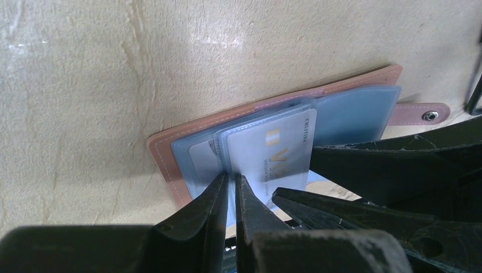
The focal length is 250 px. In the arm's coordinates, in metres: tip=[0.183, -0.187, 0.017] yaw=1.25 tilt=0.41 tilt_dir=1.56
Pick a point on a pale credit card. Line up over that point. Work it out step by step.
Pale credit card: pixel (270, 146)
Where the gripper would land: (224, 163)
Gap right in the picture ≈ 0.025 m
Gap up in the picture ≈ 0.018 m
Picture right, in the arm's axes = (cos(yaw), sin(yaw)) = (cos(1.25), sin(1.25)) = (0.315, 0.949)
Picture up, in the arm's axes = (-sin(yaw), cos(yaw)) = (-0.949, 0.315)
Move = gap right × picture right + gap up × picture up = 0.025 × (0.315, 0.949) + 0.018 × (-0.949, 0.315) = (-0.009, 0.029) m
Goal = tip + move = (0.183, -0.187) + (-0.009, 0.029) = (0.174, -0.158) m
Length of the move = √((-0.009)² + 0.029²) = 0.030 m
Lined up before moving (within 0.02 m)? 0.030 ≥ 0.02, so no
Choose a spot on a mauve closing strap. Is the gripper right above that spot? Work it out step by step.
Mauve closing strap: pixel (408, 113)
Where the gripper would land: (224, 163)
Gap right in the picture ≈ 0.147 m
Gap up in the picture ≈ 0.010 m
Picture right, in the arm's axes = (cos(yaw), sin(yaw)) = (cos(1.25), sin(1.25)) = (0.315, 0.949)
Picture up, in the arm's axes = (-sin(yaw), cos(yaw)) = (-0.949, 0.315)
Move = gap right × picture right + gap up × picture up = 0.147 × (0.315, 0.949) + 0.010 × (-0.949, 0.315) = (0.037, 0.143) m
Goal = tip + move = (0.183, -0.187) + (0.037, 0.143) = (0.220, -0.044) m
Length of the move = √(0.037² + 0.143²) = 0.148 m
Lined up (within 0.02 m)? 0.148 ≥ 0.02, so no
